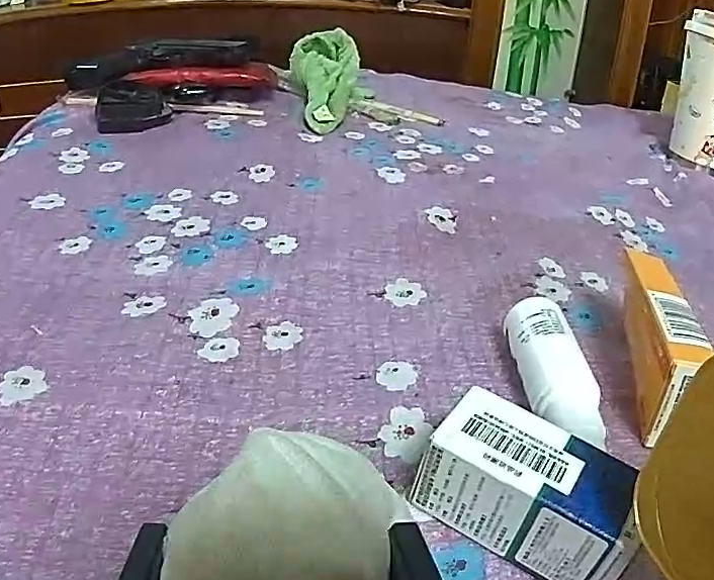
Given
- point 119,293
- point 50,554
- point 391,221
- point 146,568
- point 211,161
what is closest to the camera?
point 146,568

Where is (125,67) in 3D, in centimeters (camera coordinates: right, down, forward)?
(-22.0, -22.8, 55.9)

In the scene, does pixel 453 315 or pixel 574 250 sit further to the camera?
pixel 574 250

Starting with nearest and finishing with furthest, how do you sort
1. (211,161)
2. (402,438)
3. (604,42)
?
(402,438) → (211,161) → (604,42)

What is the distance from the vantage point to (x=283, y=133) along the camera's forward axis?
52.4cm

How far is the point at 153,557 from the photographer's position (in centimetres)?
9.2

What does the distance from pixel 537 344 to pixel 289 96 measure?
454mm

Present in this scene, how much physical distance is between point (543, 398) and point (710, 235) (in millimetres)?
340

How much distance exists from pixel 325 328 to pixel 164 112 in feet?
1.09

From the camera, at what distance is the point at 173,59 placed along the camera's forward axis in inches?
22.42

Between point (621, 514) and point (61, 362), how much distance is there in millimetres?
228

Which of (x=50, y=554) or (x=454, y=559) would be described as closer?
(x=50, y=554)

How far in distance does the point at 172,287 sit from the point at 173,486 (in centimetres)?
12.9

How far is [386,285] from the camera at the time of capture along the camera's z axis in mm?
331

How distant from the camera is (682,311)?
10.20 inches

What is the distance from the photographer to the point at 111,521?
183 millimetres

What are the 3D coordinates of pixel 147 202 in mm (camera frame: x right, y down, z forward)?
(-134, -59, 387)

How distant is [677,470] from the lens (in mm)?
138

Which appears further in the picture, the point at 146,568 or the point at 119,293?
the point at 119,293

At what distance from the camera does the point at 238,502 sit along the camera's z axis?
0.291 ft

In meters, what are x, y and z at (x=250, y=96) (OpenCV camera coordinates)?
(-0.105, -0.203, 0.617)

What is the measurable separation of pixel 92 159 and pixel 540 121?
1.587 ft

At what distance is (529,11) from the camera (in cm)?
100.2
